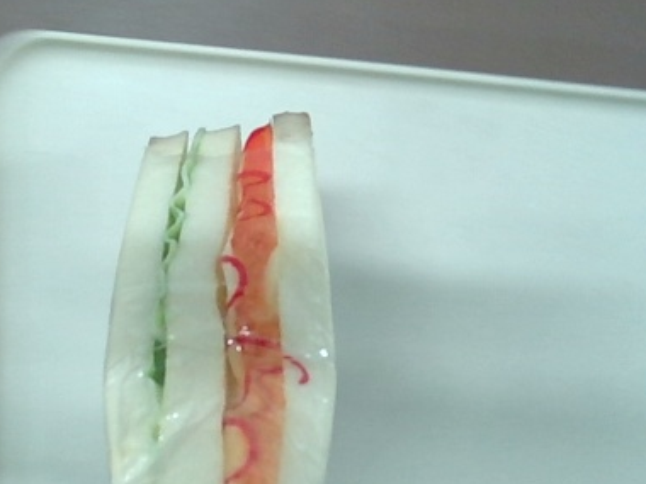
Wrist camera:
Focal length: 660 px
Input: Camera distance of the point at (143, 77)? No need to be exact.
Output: 296 mm
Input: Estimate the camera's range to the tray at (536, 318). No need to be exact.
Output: 329 mm
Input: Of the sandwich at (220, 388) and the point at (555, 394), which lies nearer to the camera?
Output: the sandwich at (220, 388)
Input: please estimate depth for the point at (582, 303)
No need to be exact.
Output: 330 mm
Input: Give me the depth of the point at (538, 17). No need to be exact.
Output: 309 mm
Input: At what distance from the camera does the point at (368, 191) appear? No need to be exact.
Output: 313 mm
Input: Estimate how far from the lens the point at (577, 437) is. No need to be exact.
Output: 341 mm
